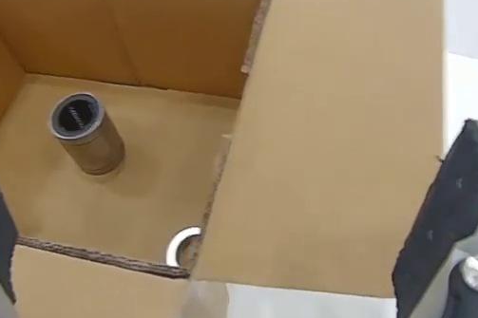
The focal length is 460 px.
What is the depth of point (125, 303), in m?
0.226
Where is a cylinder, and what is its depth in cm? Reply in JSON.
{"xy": [89, 132], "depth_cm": 39.9}
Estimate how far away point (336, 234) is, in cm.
20.1
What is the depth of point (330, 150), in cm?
22.9
